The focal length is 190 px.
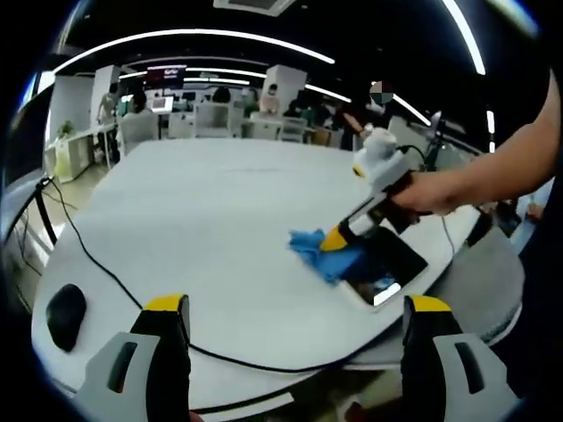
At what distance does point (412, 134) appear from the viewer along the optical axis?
1.24 m

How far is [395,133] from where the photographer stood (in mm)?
1139

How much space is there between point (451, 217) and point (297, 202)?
2.675ft

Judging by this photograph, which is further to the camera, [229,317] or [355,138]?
[355,138]

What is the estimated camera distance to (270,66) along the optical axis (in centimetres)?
275.9

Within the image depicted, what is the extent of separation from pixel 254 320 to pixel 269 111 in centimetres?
358.0

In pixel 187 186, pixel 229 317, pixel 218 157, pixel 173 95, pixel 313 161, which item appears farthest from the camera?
pixel 173 95

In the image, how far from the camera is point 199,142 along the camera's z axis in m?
0.95

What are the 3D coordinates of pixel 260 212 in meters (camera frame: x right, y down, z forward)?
(-0.044, 0.004, 0.406)

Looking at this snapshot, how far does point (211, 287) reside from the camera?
0.733ft

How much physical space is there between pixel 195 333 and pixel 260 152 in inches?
33.38

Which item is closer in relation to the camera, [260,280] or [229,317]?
[229,317]

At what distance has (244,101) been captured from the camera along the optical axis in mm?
3011

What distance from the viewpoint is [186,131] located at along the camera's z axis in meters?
2.51

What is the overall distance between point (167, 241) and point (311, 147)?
118.3 centimetres

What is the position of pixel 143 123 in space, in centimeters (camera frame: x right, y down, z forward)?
(-153.7, -96.2, 150.9)

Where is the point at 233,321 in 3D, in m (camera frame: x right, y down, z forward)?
(-0.057, 0.127, 0.188)

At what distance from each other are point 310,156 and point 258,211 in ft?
2.25

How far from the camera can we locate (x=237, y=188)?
494 millimetres

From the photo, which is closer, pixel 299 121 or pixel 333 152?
pixel 333 152

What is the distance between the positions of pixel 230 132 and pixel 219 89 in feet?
1.77

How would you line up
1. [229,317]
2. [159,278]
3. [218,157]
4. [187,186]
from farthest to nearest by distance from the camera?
1. [218,157]
2. [187,186]
3. [159,278]
4. [229,317]

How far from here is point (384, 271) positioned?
29.0 centimetres
